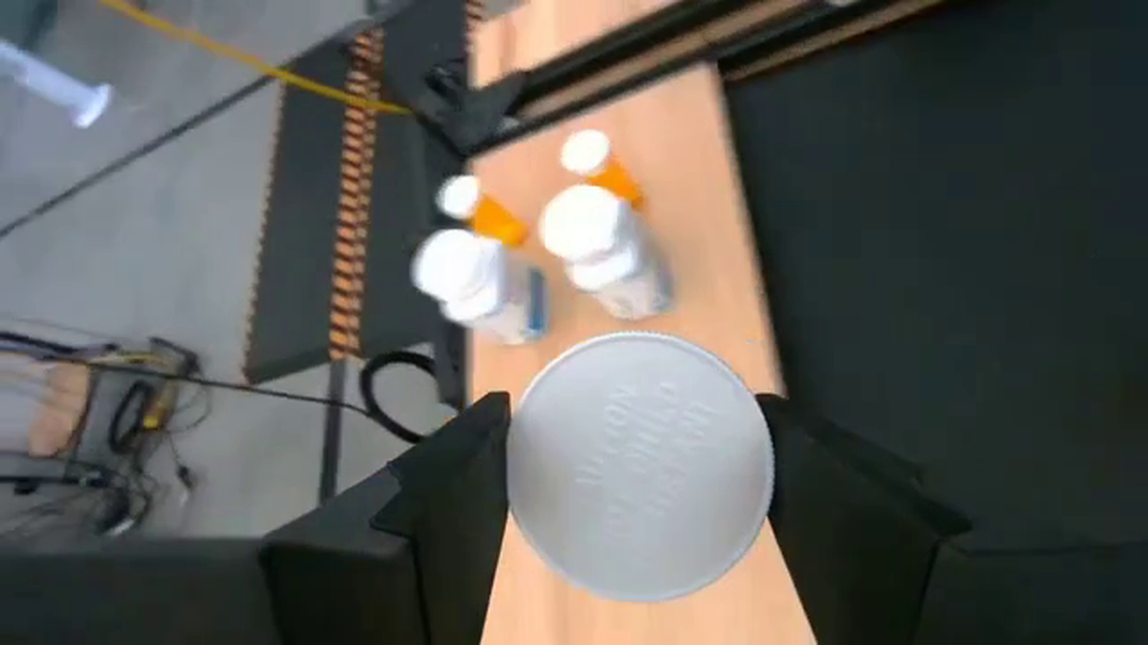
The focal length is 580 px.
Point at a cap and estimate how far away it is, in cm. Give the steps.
Location: (460, 194)
Edges: (449, 215), (469, 175)
Size in pixels = √((469 - 449)² + (215 - 175)²) = 45 px
Real size ≈ 2.8 cm
Distance from the camera = focal length × real size / size in pixels = 580 × 2.8 / 45 = 36.1 cm
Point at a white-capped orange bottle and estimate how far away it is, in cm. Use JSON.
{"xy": [592, 162], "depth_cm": 32.4}
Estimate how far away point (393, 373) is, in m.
1.62
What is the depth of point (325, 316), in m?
1.85
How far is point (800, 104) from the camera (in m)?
0.39
